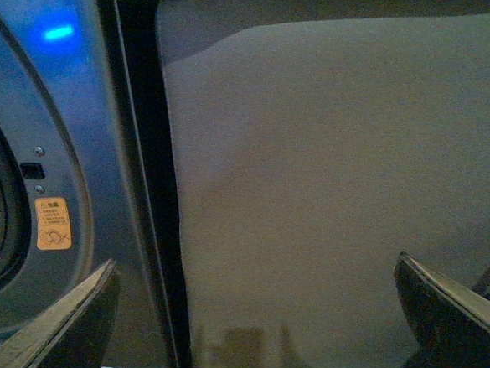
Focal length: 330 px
How much do the fingers need to go left or right to get in line with the sticker? Reply in plain English.
6.8 inches left, roughly.

Compute the lateral displacement of the machine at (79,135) from the center of the fingertips. Reply in plain English.
Just about 4.8 inches left.

How far forward along the gripper's pointing direction does the machine sit relative to the gripper's fingertips? Reply in plain English.
6.8 inches forward.

Could you estimate how far the sticker is from the camera? Reply in plain English.
Approximately 12.7 inches.

